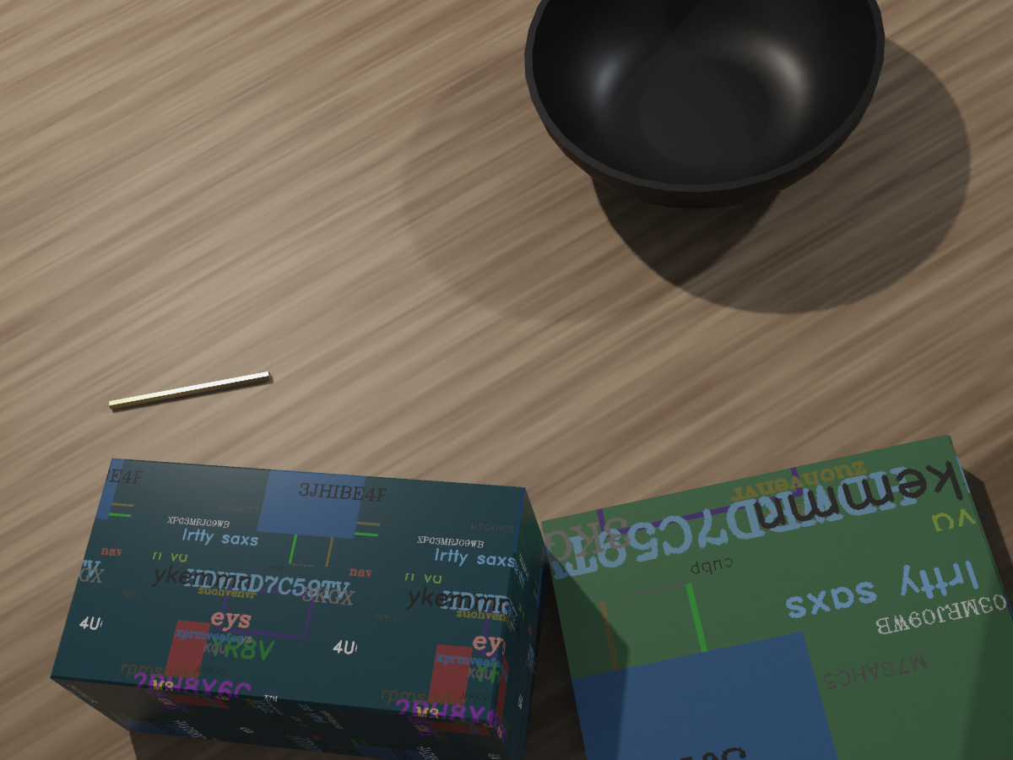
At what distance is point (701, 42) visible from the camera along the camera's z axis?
597 millimetres

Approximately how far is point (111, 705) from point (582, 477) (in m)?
0.18

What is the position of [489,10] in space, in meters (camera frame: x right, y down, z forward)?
(-0.007, -0.158, 0.628)

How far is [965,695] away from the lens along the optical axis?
17.71 inches

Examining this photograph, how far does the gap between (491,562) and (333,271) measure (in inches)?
7.06

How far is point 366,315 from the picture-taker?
1.857ft

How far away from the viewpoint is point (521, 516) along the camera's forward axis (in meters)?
0.45

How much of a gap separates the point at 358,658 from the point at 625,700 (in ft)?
0.29

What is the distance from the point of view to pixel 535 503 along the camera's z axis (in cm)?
51.9

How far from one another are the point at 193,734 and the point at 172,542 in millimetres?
74

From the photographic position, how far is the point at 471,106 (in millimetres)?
605

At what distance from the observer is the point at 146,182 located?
2.009ft

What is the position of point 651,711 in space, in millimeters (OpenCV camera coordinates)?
(46, 104, 462)

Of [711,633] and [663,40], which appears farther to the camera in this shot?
[663,40]

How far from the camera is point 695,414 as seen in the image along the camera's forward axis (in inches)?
20.70

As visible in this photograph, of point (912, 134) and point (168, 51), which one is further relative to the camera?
point (168, 51)

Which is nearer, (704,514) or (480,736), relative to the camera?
(480,736)
